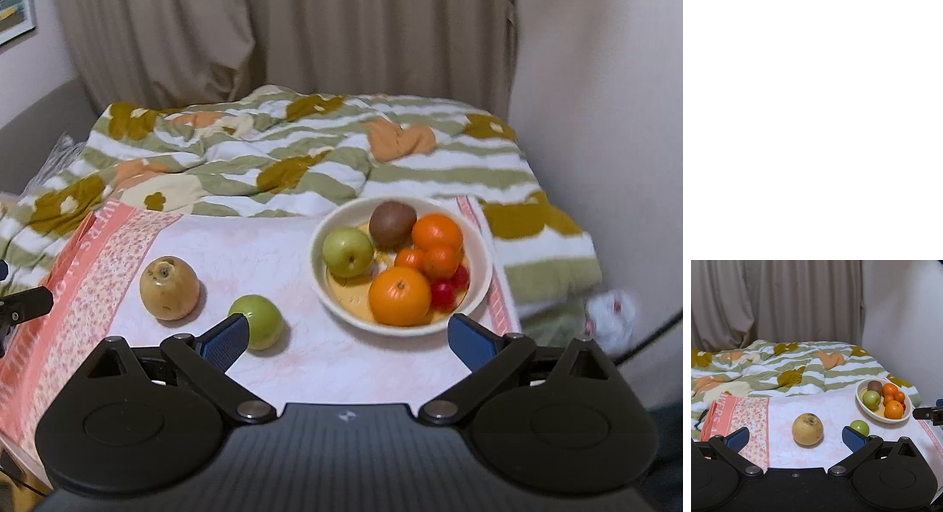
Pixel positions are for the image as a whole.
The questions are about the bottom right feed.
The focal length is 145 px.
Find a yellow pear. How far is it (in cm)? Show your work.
Location: (807, 429)
Endpoints: (807, 412), (807, 446)
Size in the image = 446 - 412 = 34 px
Physical size ≈ 7.2 cm
Distance = focal length * physical size / size in the image = 145 * 7.2 / 34 = 30.7 cm
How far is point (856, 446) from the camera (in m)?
0.108
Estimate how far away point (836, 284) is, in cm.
107.0
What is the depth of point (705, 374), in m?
0.847
